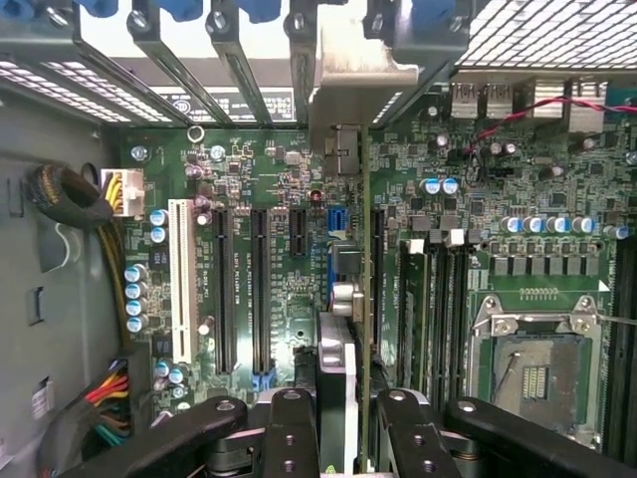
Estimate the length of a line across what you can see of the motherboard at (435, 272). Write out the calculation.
Physical span ≈ 27.3 cm
Opposite edges: (126, 255), (613, 283)
Span in pixels = √((613 - 126)² + (283 - 255)²) = 488 px
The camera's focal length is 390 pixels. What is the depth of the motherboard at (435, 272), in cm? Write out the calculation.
Distance = focal length × physical span / span in pixels = 390 × 27.3 / 488 = 21.8 cm
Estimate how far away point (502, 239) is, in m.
0.22
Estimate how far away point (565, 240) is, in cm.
21.8
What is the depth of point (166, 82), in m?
0.14
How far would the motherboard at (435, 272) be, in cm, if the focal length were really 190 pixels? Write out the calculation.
Distance = focal length × physical span / span in pixels = 190 × 27.3 / 488 = 10.6 cm
